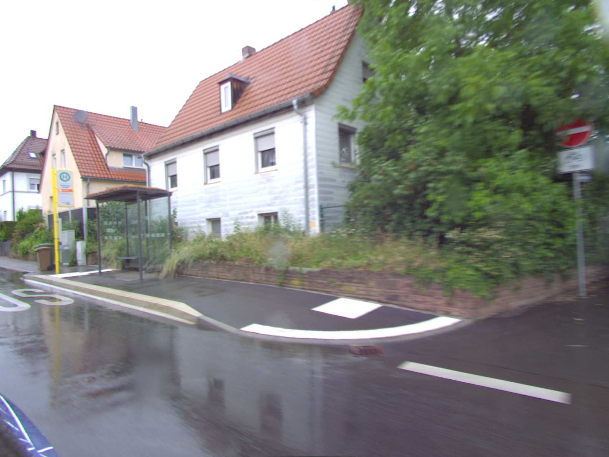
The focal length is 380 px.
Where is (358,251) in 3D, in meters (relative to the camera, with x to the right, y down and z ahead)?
(1.16, 0.48, 8.10)

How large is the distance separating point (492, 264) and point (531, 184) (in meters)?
1.64

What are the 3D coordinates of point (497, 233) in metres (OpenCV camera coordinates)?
(3.08, 0.08, 5.98)

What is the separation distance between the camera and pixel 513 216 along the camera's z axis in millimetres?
6147

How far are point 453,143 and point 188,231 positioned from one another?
10.8 m

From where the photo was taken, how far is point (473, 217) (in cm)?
631

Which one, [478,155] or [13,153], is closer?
[478,155]

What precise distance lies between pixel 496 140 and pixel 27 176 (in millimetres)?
41972

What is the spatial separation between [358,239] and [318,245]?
97cm

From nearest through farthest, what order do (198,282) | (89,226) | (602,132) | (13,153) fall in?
(602,132) < (198,282) < (89,226) < (13,153)

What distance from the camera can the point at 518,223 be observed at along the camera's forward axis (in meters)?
6.18

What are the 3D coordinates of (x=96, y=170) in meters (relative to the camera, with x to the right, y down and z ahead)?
(-12.67, -3.45, 23.49)

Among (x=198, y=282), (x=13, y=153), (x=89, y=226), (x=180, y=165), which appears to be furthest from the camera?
(x=13, y=153)

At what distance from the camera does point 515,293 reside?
636 centimetres

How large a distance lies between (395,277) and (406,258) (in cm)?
40

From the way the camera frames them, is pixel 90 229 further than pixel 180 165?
Yes

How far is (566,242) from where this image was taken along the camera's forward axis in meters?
7.03

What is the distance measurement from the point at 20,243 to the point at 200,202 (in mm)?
17906

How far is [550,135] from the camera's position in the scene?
23.8ft

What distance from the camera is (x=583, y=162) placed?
7039 mm

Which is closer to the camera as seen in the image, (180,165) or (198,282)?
(198,282)

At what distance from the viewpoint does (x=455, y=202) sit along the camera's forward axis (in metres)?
6.33

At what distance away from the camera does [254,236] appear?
10.5 meters
